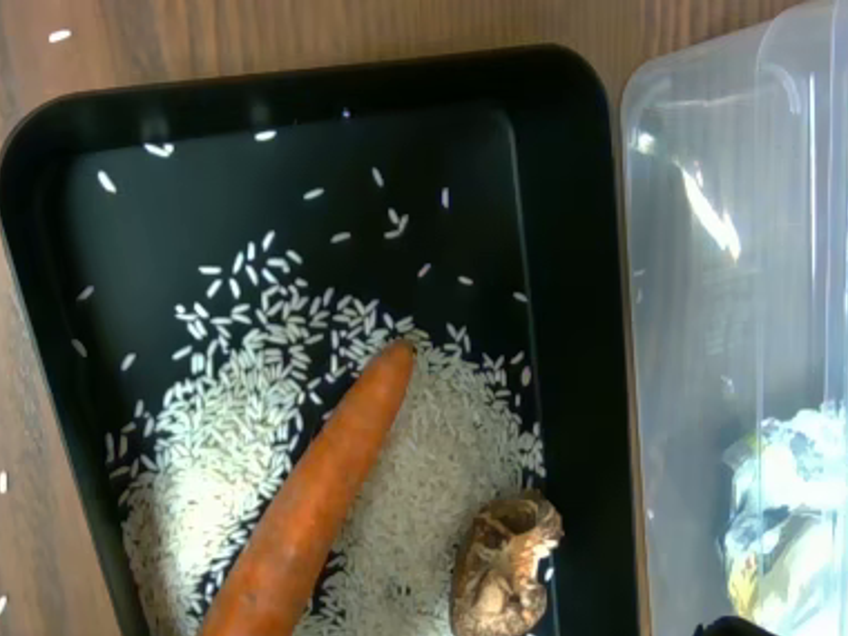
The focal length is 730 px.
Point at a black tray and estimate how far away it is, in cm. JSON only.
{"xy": [483, 123], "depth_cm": 25.8}
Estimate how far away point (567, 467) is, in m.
0.292
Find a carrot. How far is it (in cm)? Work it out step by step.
Location: (259, 605)
Edge pixels: (271, 503), (333, 535)
Apparent size = sqrt((333 - 271)^2 + (535 - 503)^2) = 70 px
True size ≈ 2.3 cm
Depth = focal length * true size / apparent size = 730 * 2.3 / 70 = 24.0 cm
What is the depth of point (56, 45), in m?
0.202
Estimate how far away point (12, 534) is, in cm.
22.5
